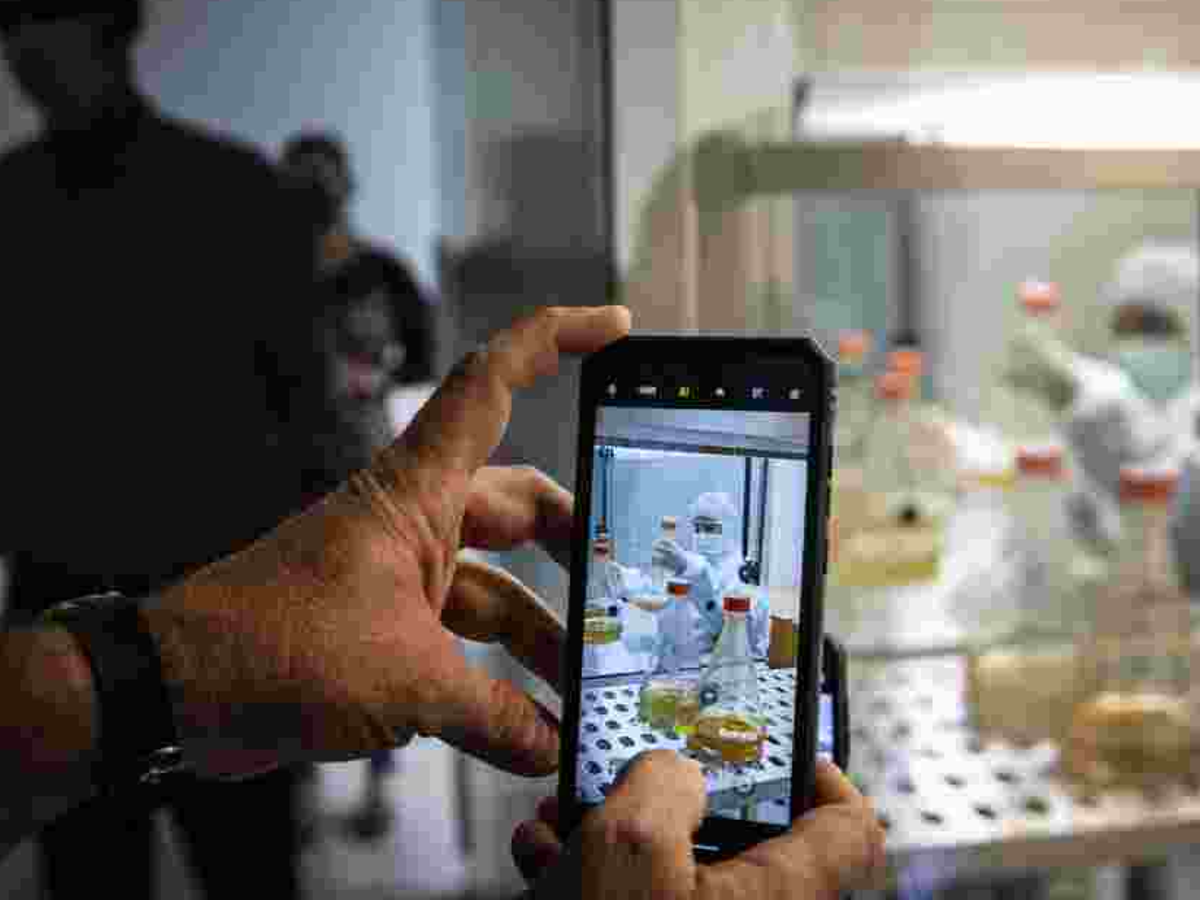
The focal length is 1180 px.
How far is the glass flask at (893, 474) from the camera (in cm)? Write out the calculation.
Endpoints: (873, 385), (854, 586)
Physical size: about 15.3 cm
Apparent size = sqrt((873 - 854)^2 + (586 - 385)^2) = 202 px
Depth = focal length * physical size / apparent size = 1180 * 15.3 / 202 = 89.4 cm
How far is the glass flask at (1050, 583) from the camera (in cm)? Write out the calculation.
Endpoints: (1039, 447), (1024, 743)
Physical size: about 20.7 cm
Apparent size = sqrt((1039 - 1024)^2 + (743 - 447)^2) = 296 px
Depth = focal length * physical size / apparent size = 1180 * 20.7 / 296 = 82.5 cm
